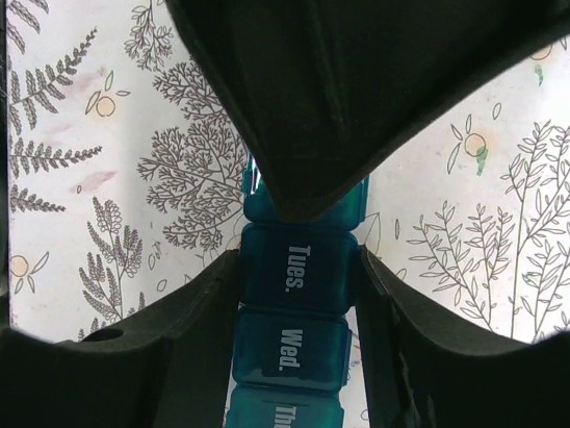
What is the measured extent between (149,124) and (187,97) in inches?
0.70

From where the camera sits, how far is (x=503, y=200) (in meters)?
0.150

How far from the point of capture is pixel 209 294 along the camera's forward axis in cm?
10.2

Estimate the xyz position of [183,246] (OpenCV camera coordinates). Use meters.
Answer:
(-0.039, 0.012, 0.161)

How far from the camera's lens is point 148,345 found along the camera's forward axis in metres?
0.067

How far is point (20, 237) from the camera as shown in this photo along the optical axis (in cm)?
16.5

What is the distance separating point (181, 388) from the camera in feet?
0.252

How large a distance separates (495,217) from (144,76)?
5.60 inches

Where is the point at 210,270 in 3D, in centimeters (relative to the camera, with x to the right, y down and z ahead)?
(-2.2, 1.7, 12.2)

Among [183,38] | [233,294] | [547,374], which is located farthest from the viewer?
[233,294]

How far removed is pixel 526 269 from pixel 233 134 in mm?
123

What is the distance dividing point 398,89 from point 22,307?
6.60 inches

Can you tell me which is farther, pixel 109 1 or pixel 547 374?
pixel 109 1

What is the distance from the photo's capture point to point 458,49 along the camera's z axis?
0.245 ft

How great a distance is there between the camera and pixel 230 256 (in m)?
0.137

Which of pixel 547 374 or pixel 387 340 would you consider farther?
pixel 387 340

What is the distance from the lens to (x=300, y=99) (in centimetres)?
8.9

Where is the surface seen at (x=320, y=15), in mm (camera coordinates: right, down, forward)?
(6, -35, 71)

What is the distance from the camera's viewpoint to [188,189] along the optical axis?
0.157 metres

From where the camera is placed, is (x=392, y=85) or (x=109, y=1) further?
(x=109, y=1)

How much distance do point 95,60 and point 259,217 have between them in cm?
8.8

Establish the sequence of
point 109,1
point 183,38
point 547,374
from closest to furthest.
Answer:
1. point 547,374
2. point 183,38
3. point 109,1

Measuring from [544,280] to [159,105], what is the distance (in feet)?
0.530
